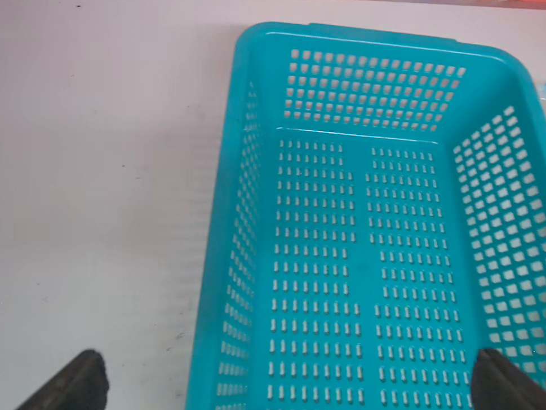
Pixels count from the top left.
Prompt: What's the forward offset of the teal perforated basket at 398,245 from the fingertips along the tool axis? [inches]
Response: 8.9 in in the pointing direction.

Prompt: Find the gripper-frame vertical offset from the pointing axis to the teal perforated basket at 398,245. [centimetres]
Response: Shift 14.5 cm down.

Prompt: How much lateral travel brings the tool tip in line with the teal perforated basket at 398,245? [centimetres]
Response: Something like 11.1 cm to the right.

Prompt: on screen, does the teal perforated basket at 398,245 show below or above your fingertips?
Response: The teal perforated basket at 398,245 appears above the fingertips in the frame.

